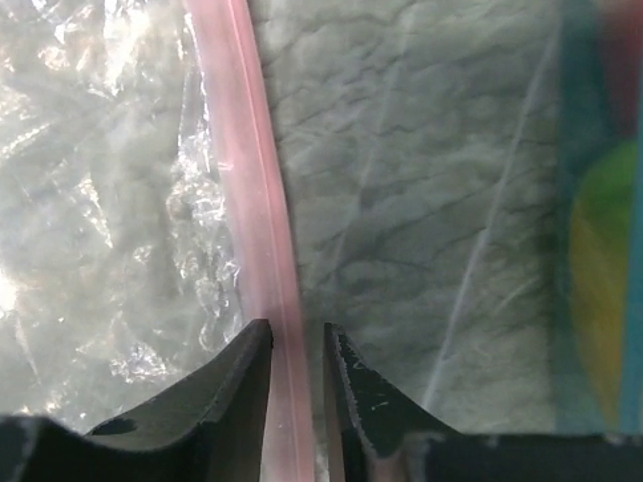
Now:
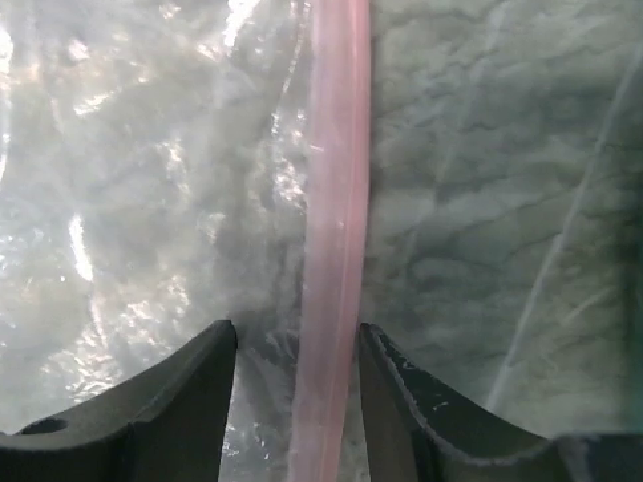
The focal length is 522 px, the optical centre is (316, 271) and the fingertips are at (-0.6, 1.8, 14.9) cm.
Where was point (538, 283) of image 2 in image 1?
[466, 278]
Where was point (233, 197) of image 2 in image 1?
[153, 214]
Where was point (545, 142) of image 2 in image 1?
[463, 141]
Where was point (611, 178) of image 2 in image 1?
[529, 173]
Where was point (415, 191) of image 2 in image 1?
[339, 197]
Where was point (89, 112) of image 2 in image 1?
out of view
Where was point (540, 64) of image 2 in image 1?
[453, 65]
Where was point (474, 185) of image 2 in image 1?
[397, 187]
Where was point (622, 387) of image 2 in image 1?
[550, 370]
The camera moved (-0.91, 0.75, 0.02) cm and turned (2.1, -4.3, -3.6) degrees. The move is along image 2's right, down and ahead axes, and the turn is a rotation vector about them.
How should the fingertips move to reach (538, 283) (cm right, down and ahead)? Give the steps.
In image 1: (466, 278)
Lens distortion: small
Without the rotation = (466, 278) rotated by (-2.1, 4.3, 3.6) degrees = (508, 308)
Disparity in x = 508 − 538 = -30 px
Pixels from centre = 508 − 316 = 192 px
Depth = (focal length × move right − pixels from centre × move ahead) / disparity = (522 × (-0.91) − 192 × 0.02) / (-30) = (-475.02 − 3.84) / (-30) = -478.86 / (-30) = 16.0 cm
Right of the camera = (x − centre x) × depth / focal length = (538 − 316) × 16.0 / 522 = 6.8 cm
Down from the camera = (y − centre y) × depth / focal length = (283 − 271) × 16.0 / 522 = 0.4 cm
From the fingertips = (right, down, depth) − fingertips = (6.8, 0.4, 16.0) − (-0.6, 1.8, 14.9) = (7.4, -1.4, 1.1) cm
Between the fingers? no
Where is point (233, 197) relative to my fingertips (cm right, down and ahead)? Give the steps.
In image 1: (153, 214)
Lens distortion: small
Without the rotation = (153, 214) rotated by (-2.1, 4.3, 3.6) degrees = (199, 226)
Disparity in x = 199 − 233 = -34 px
Pixels from centre = 199 − 316 = -117 px
Depth = (focal length × move right − pixels from centre × move ahead) / disparity = (522 × (-0.91) − (-117) × 0.02) / (-34) = (-475.02 − (-2.34)) / (-34) = -472.68 / (-34) = 13.9 cm
Right of the camera = (x − centre x) × depth / focal length = (233 − 316) × 13.9 / 522 = -2.2 cm
Down from the camera = (y − centre y) × depth / focal length = (197 − 271) × 13.9 / 522 = -2.0 cm
From the fingertips = (right, down, depth) − fingertips = (-2.2, -2.0, 13.9) − (-0.6, 1.8, 14.9) = (-1.6, -3.8, -1.0) cm
Between the fingers? no
